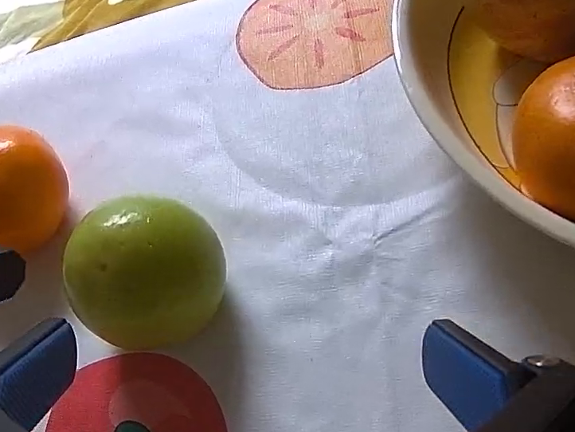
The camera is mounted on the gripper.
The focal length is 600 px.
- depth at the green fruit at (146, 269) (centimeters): 18
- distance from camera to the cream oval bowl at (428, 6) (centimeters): 22
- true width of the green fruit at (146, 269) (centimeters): 5
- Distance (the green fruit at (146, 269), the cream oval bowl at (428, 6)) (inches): 6
